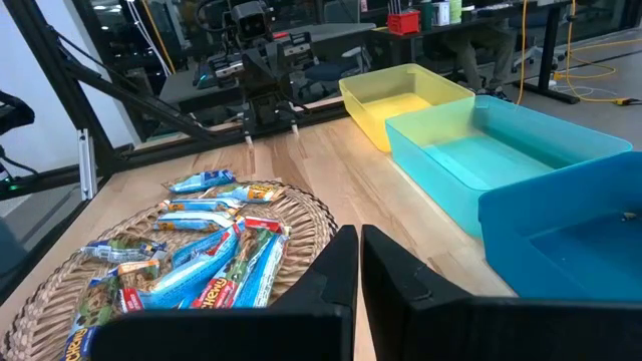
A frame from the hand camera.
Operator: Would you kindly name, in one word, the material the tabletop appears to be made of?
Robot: Wood
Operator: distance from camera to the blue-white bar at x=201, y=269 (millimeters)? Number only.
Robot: 318
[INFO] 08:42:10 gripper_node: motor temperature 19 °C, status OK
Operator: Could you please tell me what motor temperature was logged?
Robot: 19 °C
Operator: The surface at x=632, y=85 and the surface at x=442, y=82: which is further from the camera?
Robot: surface at x=632, y=85
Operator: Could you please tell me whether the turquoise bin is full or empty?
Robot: The turquoise bin is empty.
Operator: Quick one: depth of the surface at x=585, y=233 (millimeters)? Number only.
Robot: 341
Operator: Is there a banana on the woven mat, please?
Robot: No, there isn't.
